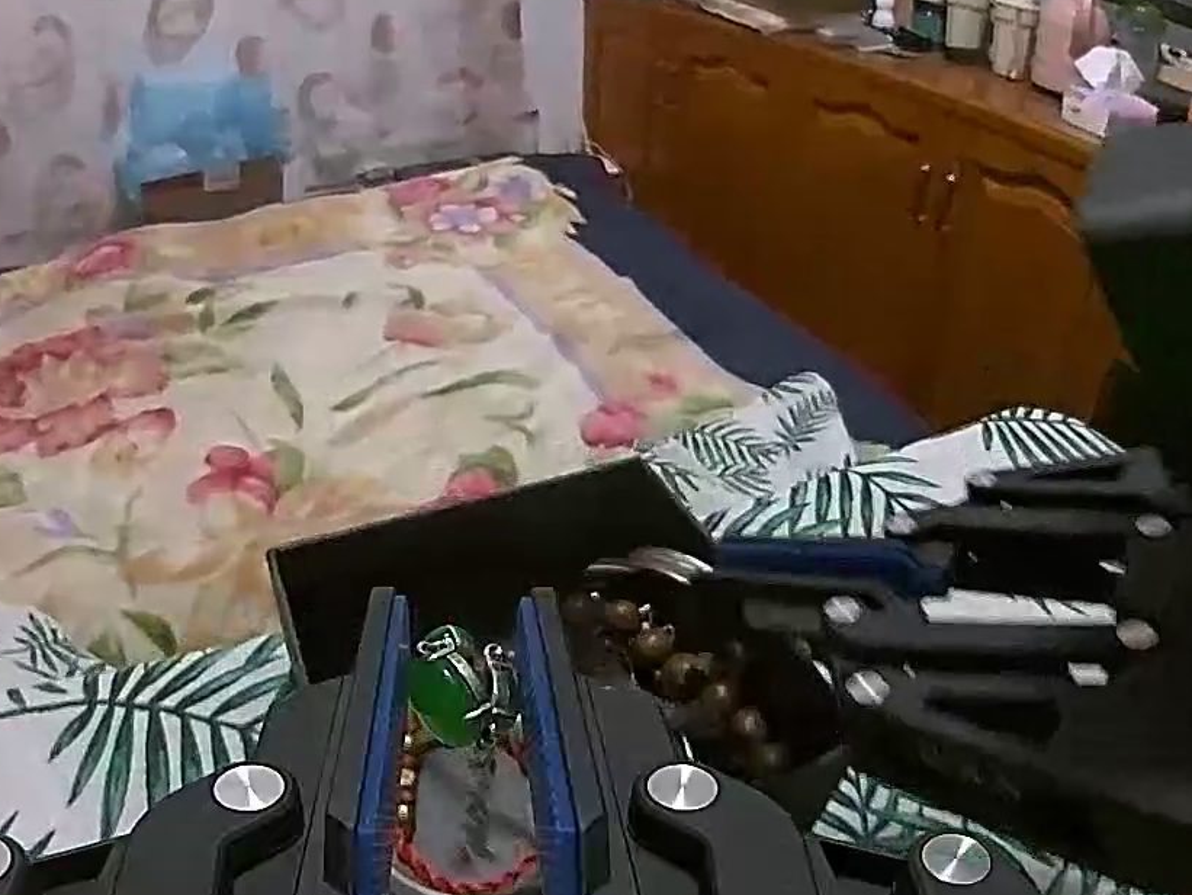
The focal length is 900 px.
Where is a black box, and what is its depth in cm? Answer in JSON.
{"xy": [462, 563], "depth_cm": 28.1}
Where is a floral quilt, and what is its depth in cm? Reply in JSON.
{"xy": [90, 438], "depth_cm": 89.0}
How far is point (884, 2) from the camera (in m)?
1.526
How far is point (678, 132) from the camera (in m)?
1.917
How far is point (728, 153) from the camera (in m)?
1.777
